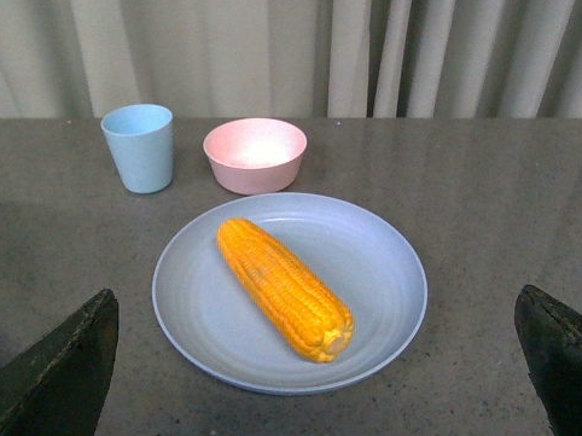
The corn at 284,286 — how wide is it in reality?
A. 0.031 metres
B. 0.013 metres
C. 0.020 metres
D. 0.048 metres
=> D
